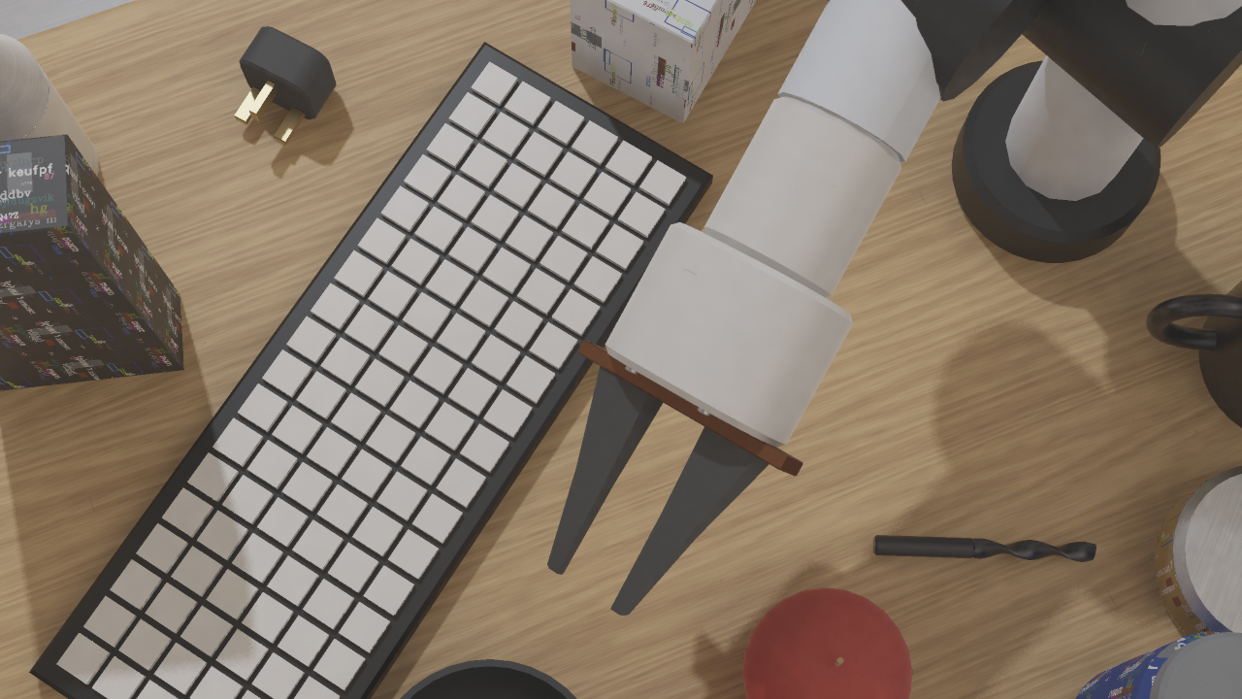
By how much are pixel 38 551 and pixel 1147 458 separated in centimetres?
50.6

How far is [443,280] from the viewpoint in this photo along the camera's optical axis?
2.677 ft

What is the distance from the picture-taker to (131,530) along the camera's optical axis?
2.576 feet

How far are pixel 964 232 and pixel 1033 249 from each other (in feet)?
0.119

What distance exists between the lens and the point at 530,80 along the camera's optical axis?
84.9 centimetres

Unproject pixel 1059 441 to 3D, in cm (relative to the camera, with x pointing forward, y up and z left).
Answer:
(81.5, -4.2, -20.2)

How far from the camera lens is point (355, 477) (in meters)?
0.789

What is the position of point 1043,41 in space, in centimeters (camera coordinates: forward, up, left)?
(69.9, 12.2, -16.7)

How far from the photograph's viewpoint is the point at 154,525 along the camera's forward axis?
784 millimetres

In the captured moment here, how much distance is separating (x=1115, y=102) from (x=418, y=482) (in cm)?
33.9

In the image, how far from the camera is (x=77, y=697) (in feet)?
2.500

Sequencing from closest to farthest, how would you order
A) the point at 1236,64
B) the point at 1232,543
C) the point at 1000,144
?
the point at 1236,64
the point at 1232,543
the point at 1000,144

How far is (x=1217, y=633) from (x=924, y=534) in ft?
0.543

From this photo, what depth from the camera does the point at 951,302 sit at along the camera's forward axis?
2.737 feet

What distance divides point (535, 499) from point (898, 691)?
18.6cm

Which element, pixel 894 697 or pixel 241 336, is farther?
pixel 241 336

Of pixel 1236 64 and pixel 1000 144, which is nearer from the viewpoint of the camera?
pixel 1236 64

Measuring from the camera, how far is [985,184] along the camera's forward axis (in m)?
0.814

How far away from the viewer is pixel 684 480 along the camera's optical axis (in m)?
0.657

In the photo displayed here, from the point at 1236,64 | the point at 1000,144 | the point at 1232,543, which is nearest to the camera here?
the point at 1236,64

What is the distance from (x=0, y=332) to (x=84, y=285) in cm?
6.4

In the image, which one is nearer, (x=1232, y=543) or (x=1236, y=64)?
(x=1236, y=64)

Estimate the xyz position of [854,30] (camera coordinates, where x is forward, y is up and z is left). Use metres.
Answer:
(0.641, 0.116, -0.085)
